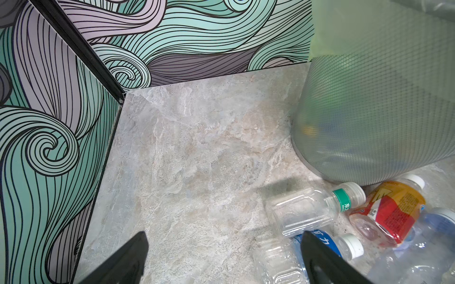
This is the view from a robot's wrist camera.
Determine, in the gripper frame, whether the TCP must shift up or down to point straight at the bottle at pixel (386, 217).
Down
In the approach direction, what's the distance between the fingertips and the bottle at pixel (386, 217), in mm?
103mm
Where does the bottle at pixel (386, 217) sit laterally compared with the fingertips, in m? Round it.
Right by 0.24m
